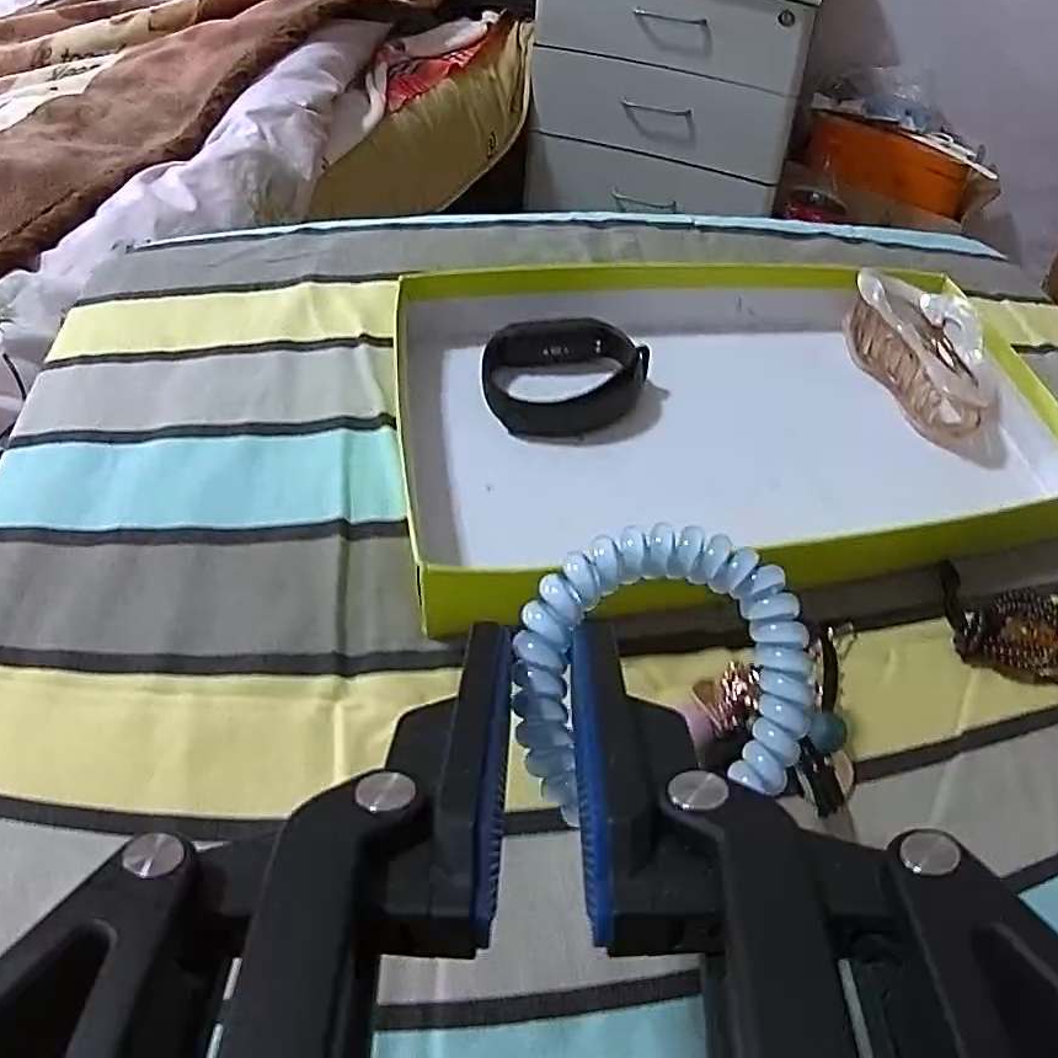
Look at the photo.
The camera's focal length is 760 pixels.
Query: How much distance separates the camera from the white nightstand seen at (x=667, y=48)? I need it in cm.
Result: Roughly 90.9 centimeters
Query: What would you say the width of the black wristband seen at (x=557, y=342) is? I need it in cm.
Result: Roughly 6.5 centimeters
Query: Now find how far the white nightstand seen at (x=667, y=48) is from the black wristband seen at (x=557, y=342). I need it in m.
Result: Roughly 0.803 meters
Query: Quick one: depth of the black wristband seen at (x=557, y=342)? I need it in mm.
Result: Roughly 300 millimeters
